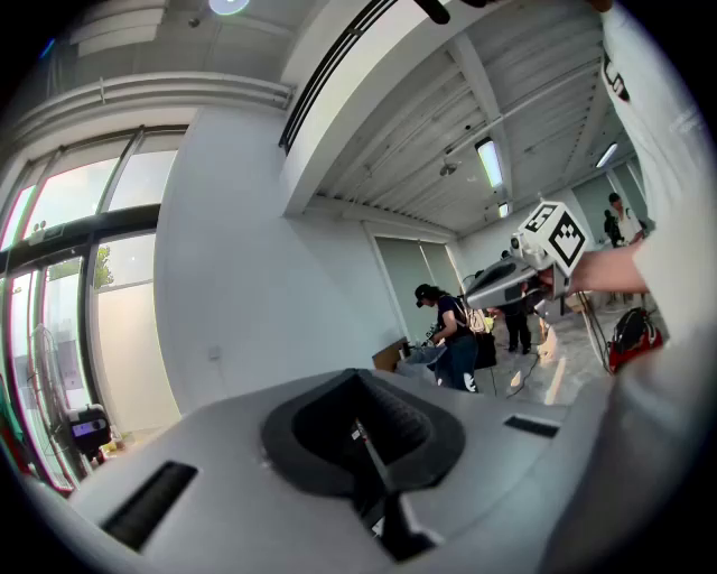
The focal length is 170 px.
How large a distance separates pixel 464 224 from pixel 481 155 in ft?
11.785

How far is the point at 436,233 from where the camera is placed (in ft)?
12.785

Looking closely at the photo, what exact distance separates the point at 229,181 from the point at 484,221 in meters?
5.708

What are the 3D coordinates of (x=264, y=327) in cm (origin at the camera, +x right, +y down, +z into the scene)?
(-69.9, 31.7, 116.3)

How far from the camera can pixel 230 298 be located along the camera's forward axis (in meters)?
1.068

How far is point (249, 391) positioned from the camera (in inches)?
37.25

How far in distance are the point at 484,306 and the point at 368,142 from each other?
1.768m

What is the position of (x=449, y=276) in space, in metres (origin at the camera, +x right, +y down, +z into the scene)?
(2.366, -0.248, 4.031)

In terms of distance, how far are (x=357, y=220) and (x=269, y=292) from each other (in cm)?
157.3

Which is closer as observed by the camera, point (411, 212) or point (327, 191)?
point (327, 191)

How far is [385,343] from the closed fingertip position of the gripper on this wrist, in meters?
1.857

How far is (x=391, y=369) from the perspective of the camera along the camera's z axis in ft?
5.709

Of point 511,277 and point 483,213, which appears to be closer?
point 511,277

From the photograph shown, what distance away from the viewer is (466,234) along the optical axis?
455.3cm

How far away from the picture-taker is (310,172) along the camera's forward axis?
1190mm

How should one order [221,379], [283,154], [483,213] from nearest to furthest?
[221,379] → [283,154] → [483,213]

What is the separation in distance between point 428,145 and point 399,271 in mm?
1792

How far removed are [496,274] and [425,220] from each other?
376.1 cm

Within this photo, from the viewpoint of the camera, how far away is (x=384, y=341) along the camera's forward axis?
1840mm

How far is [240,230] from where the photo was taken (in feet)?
4.078

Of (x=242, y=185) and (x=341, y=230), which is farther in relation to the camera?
(x=341, y=230)

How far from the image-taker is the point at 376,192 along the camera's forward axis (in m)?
2.094

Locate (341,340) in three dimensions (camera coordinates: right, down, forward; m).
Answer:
(-0.154, 0.505, 1.522)

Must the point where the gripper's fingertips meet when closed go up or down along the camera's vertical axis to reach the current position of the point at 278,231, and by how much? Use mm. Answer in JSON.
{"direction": "up", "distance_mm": 569}

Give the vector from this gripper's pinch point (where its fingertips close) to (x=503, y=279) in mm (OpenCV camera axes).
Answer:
(197, -62, 84)

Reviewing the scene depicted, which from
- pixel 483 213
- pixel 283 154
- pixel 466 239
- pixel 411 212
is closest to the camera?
pixel 283 154

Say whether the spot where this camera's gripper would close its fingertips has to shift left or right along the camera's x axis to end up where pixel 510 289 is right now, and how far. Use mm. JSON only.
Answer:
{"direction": "right", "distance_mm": 198}
